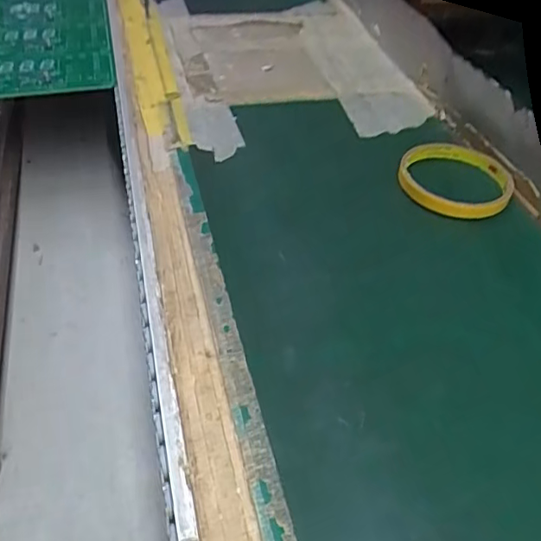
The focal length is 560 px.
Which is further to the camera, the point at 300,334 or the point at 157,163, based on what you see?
the point at 157,163

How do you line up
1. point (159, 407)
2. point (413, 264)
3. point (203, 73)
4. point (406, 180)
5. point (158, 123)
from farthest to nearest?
point (203, 73)
point (158, 123)
point (406, 180)
point (413, 264)
point (159, 407)

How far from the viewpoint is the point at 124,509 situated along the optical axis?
35.9cm

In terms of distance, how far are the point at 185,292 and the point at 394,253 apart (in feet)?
0.468

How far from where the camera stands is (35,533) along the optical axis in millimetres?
346

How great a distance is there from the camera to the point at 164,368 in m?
0.299

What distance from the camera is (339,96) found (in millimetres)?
506

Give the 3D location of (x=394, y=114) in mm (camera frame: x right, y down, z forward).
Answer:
(109, -138, 492)

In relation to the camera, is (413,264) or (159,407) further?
(413,264)

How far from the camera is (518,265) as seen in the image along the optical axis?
1.213 ft

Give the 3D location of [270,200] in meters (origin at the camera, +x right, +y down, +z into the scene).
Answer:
(0.000, -0.050, 0.399)

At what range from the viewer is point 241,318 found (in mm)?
318

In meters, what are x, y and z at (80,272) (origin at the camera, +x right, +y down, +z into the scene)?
(-0.169, 0.002, 0.498)

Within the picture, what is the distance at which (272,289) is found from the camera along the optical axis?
0.337 m

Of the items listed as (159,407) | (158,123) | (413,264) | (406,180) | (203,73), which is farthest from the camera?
(203,73)

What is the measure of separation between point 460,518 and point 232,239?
204mm

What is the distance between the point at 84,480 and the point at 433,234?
0.944ft

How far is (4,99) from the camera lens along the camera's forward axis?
526 mm

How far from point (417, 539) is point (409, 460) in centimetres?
3.8

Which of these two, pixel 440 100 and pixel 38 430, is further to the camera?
pixel 440 100

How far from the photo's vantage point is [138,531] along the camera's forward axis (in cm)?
35.1

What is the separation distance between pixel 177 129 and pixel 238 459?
0.924ft

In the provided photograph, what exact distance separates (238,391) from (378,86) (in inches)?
14.00
